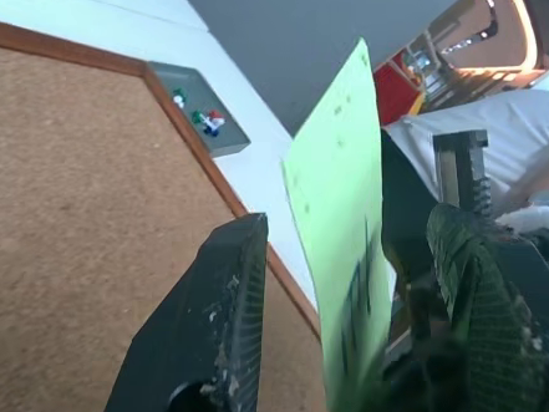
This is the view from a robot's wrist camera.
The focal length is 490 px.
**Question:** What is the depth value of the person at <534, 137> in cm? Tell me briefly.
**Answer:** Close to 93.0 cm.

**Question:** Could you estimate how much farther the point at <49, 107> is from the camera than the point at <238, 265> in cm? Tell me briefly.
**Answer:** Around 18.2 cm deeper.

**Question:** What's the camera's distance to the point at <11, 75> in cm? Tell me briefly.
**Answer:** It's roughly 25.1 cm from the lens.

